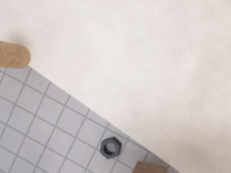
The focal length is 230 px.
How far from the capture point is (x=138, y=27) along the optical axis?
234 millimetres

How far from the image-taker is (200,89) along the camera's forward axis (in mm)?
218

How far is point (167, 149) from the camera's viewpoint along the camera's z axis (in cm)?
23.0

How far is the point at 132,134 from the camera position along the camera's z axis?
0.786 ft

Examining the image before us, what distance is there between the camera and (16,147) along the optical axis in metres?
0.278

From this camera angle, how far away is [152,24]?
230mm

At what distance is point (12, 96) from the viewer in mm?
277

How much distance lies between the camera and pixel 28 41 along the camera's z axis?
26.8 centimetres

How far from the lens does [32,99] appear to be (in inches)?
10.65
